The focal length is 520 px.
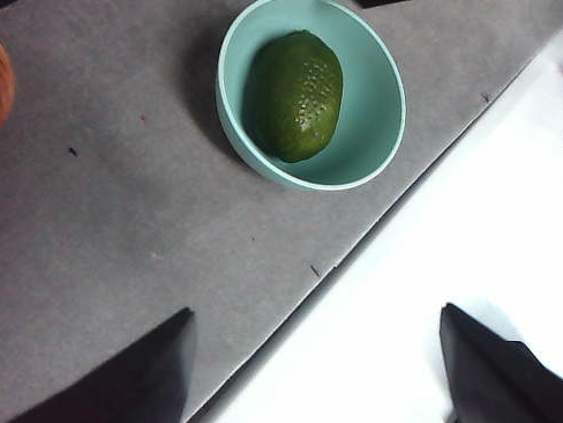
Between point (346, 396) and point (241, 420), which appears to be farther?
point (346, 396)

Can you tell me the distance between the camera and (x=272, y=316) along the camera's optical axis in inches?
12.76

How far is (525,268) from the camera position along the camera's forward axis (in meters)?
0.41

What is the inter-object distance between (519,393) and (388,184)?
11.92 inches

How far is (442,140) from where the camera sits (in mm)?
403

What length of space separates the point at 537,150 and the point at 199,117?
29.3 centimetres

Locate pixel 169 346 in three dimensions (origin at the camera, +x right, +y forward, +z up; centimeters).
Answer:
(-2.2, 10.4, -2.6)

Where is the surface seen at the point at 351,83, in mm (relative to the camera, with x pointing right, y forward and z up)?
(48, 354, 87)

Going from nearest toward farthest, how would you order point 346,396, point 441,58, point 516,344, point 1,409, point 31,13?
1. point 1,409
2. point 31,13
3. point 346,396
4. point 516,344
5. point 441,58

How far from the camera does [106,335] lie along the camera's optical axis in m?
0.29

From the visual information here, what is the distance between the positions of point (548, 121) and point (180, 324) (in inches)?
17.34

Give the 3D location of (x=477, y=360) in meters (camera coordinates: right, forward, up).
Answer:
(0.036, 0.094, -0.027)

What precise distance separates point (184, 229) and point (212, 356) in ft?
0.25

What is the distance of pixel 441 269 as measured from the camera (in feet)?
1.24

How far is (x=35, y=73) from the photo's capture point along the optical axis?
0.30 metres

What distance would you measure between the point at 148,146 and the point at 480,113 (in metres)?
0.28

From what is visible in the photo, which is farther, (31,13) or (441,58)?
(441,58)

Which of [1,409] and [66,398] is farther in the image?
[1,409]

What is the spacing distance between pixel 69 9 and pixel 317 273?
21.6 centimetres

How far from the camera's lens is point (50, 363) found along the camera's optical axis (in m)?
0.28

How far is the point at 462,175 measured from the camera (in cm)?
40.4

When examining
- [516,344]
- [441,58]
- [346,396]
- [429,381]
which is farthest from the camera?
[441,58]

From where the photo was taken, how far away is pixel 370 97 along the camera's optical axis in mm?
346
